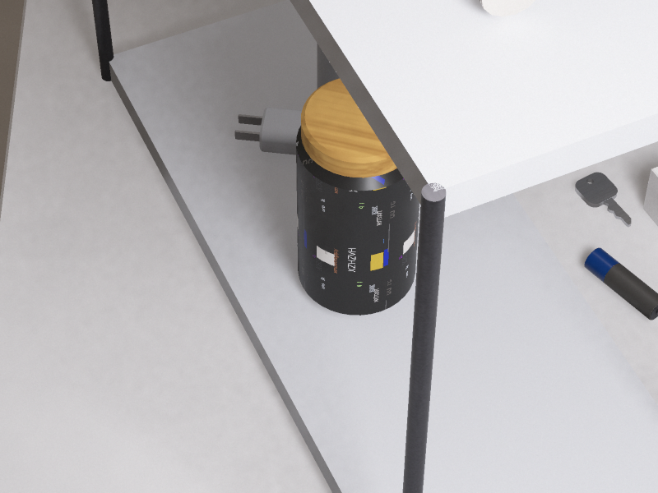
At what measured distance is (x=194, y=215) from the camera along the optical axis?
1092 millimetres

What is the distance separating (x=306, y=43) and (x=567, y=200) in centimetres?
19.0

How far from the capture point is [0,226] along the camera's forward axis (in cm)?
110.9

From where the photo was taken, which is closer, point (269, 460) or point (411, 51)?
point (411, 51)

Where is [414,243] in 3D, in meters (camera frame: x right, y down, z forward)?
(0.046, -0.002, 1.027)

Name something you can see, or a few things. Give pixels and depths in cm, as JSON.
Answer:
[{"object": "key", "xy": [601, 195], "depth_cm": 112.1}, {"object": "jar", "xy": [351, 209], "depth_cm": 97.2}]

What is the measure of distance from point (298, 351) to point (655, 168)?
231 millimetres

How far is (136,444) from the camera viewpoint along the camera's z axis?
1.015 meters

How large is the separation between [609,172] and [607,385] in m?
0.166

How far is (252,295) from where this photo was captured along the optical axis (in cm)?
105.7

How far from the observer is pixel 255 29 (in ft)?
3.892

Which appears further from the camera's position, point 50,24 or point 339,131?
point 50,24

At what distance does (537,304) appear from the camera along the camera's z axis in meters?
1.053

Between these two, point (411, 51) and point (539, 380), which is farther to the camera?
point (539, 380)

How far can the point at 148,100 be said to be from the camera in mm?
1148

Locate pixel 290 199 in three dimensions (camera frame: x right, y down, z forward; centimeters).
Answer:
(-2.2, -2.7, 110.0)

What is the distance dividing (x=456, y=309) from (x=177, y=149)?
0.197 meters

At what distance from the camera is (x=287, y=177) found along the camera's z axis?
1110 millimetres
